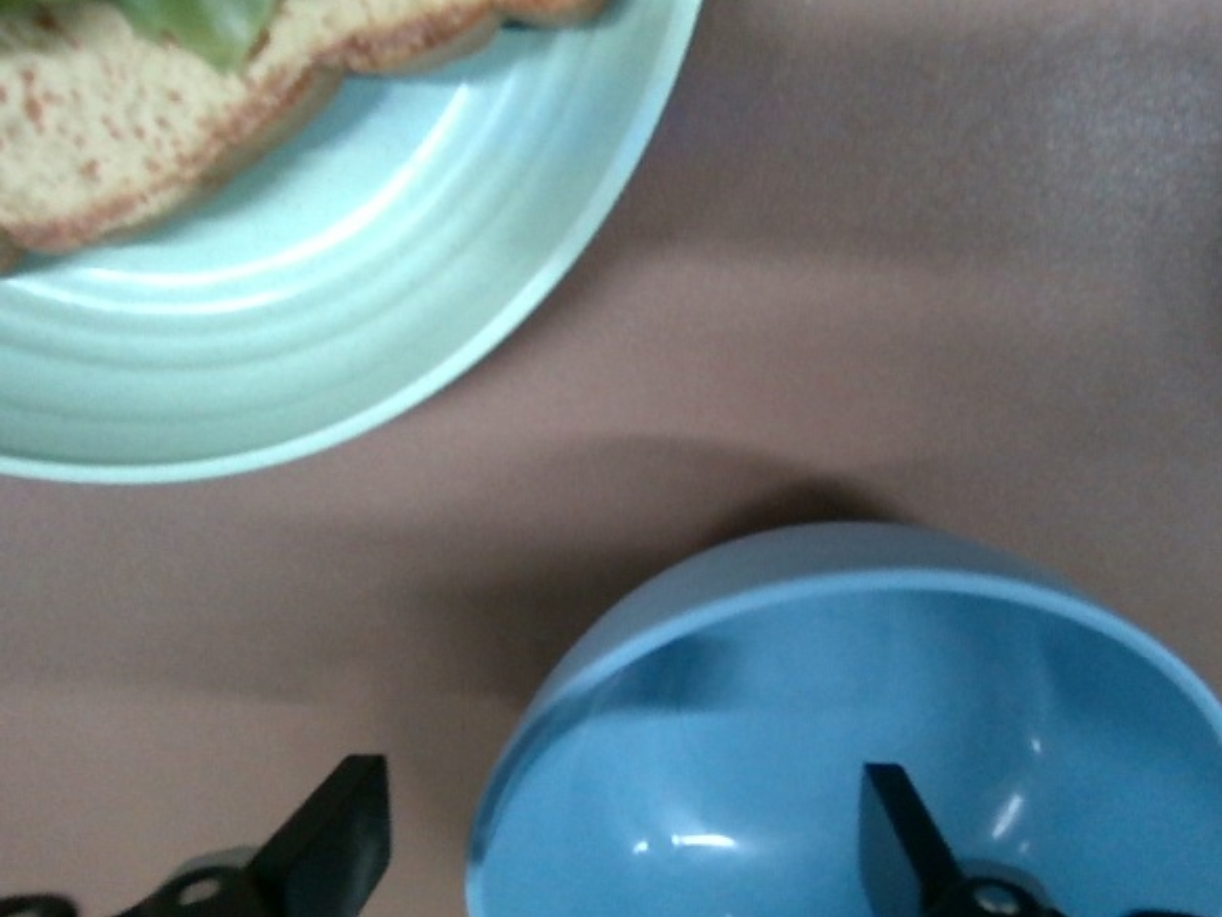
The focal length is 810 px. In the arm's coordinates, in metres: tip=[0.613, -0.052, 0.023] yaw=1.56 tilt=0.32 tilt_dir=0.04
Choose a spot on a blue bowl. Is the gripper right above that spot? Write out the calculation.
Blue bowl: at (666, 840)
Where the gripper would land: (627, 753)
Gap right in the picture ≈ 0.008 m
Gap up in the picture ≈ -0.025 m
Picture right, in the arm's axes = (cos(yaw), sin(yaw)) = (cos(1.56), sin(1.56)) = (0.011, 1.000)
Picture up, in the arm's axes = (-sin(yaw), cos(yaw)) = (-1.000, 0.011)
Move = gap right × picture right + gap up × picture up = 0.008 × (0.011, 1.000) + (-0.025) × (-1.000, 0.011) = (0.025, 0.008) m
Goal = tip + move = (0.613, -0.052) + (0.025, 0.008) = (0.638, -0.044) m
Length of the move = √(0.025² + 0.008²) = 0.026 m
Lined up (within 0.02 m)? 0.026 ≥ 0.02, so no
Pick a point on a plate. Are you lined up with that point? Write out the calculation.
Plate: at (254, 333)
Where the gripper would land: (627, 753)
Gap right in the picture ≈ -0.062 m
Gap up in the picture ≈ 0.093 m
Picture right, in the arm's axes = (cos(yaw), sin(yaw)) = (cos(1.56), sin(1.56)) = (0.011, 1.000)
Picture up, in the arm's axes = (-sin(yaw), cos(yaw)) = (-1.000, 0.011)
Move = gap right × picture right + gap up × picture up = -0.062 × (0.011, 1.000) + 0.093 × (-1.000, 0.011) = (-0.094, -0.061) m
Goal = tip + move = (0.613, -0.052) + (-0.094, -0.061) = (0.519, -0.113) m
Length of the move = √((-0.094)² + (-0.061)²) = 0.112 m
Lined up (within 0.02 m)? 0.112 ≥ 0.02, so no
